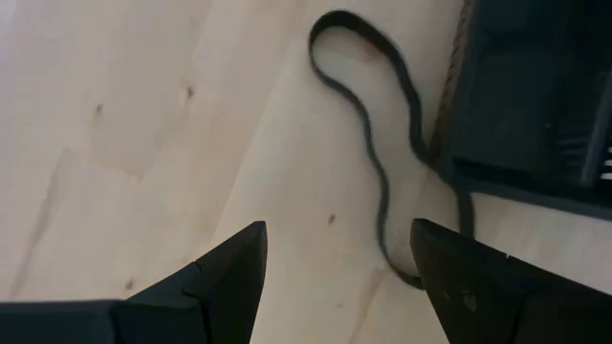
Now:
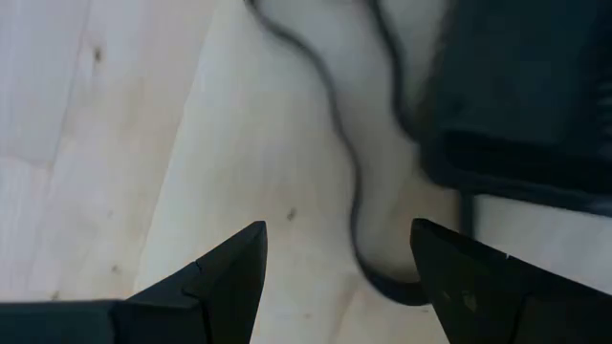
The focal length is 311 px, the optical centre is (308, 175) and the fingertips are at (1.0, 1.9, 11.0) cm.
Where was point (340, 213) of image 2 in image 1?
[370, 218]
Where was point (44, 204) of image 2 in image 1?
[131, 204]
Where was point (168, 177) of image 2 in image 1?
[235, 186]
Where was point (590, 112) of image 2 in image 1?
[551, 147]
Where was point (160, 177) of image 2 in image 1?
[228, 186]
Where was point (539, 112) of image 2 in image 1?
[516, 145]
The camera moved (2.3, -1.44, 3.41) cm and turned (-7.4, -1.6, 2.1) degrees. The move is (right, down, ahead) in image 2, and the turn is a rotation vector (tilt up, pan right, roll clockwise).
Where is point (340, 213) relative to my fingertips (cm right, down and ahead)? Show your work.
In image 1: (370, 218)
Lens distortion: small
Without the rotation = (370, 218) rotated by (7.4, 1.6, -2.1) degrees = (379, 175)
Parallax in x = 379 − 340 = 39 px
Pixels from centre = 379 − 308 = 71 px
Depth = (focal length × move right − pixels from centre × move ahead) / parallax = (311 × 2.3 − 71 × 3.41) / 39 = (715.3 − 242.11) / 39 = 473.19 / 39 = 12.1 cm
Right of the camera = (x − centre x) × depth / focal length = (340 − 308) × 12.1 / 311 = 1.2 cm
Down from the camera = (y − centre y) × depth / focal length = (213 − 175) × 12.1 / 311 = 1.5 cm
From the fingertips = (right, down, depth) − fingertips = (1.2, 1.5, 12.1) − (1.0, 1.9, 11.0) = (0.2, -0.4, 1.1) cm
Between the fingers? maybe
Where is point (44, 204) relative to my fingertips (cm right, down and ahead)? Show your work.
In image 1: (131, 204)
Lens distortion: small
Without the rotation = (131, 204) rotated by (7.4, 1.6, -2.1) degrees = (144, 170)
Parallax in x = 144 − 44 = 100 px
Pixels from centre = 144 − 308 = -164 px
Depth = (focal length × move right − pixels from centre × move ahead) / parallax = (311 × 2.3 − (-164) × 3.41) / 100 = (715.3 − (-559.24)) / 100 = 1274.54 / 100 = 12.7 cm
Right of the camera = (x − centre x) × depth / focal length = (44 − 308) × 12.7 / 311 = -10.8 cm
Down from the camera = (y − centre y) × depth / focal length = (204 − 175) × 12.7 / 311 = 1.2 cm
From the fingertips = (right, down, depth) − fingertips = (-10.8, 1.2, 12.7) − (1.0, 1.9, 11.0) = (-11.8, -0.7, 1.7) cm
Between the fingers? no
